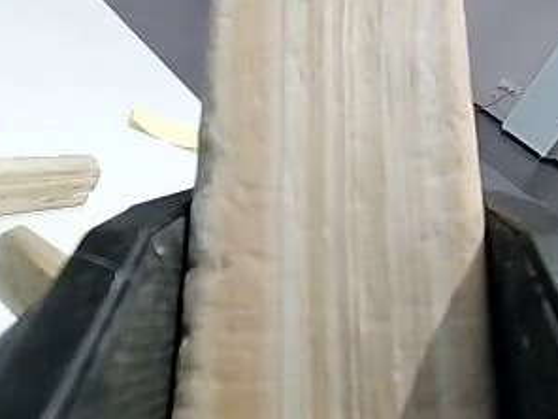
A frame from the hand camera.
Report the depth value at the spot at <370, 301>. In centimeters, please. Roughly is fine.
8
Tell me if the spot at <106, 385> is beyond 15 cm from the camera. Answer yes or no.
no
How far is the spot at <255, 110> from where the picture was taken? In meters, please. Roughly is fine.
0.08
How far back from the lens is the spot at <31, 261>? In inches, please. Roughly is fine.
12
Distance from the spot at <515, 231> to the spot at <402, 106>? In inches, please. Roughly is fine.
1
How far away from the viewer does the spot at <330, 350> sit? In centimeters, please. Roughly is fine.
7
